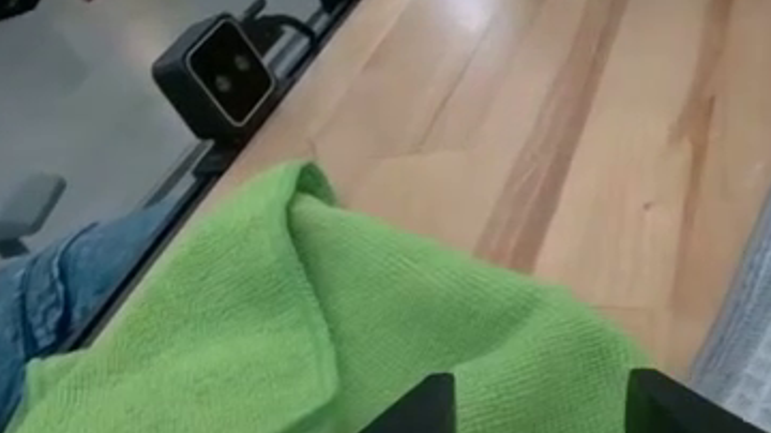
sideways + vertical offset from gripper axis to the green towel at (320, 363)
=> Left by 5.3 cm; down by 3.4 cm
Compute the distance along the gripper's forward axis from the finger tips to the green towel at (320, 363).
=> 7.8 cm
